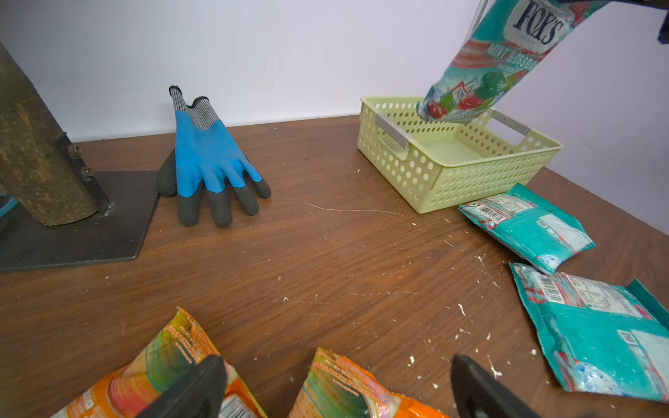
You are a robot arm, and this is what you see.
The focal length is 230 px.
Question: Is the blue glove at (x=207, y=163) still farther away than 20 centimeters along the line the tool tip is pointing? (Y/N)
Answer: Y

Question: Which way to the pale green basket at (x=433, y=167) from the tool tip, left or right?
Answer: right

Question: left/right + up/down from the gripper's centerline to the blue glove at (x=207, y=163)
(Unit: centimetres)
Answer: left 16.5 centimeters, up 2.0 centimeters

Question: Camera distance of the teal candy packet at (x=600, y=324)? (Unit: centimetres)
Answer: 24.0 centimeters

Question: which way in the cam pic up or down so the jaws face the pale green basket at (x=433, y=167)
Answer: up

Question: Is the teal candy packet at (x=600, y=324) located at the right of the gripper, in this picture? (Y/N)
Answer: Y

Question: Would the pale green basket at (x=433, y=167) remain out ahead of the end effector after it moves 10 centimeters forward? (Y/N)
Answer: Y

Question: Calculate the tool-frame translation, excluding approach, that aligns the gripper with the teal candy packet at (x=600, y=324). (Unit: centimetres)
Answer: right 27.4 centimeters, down 10.3 centimeters

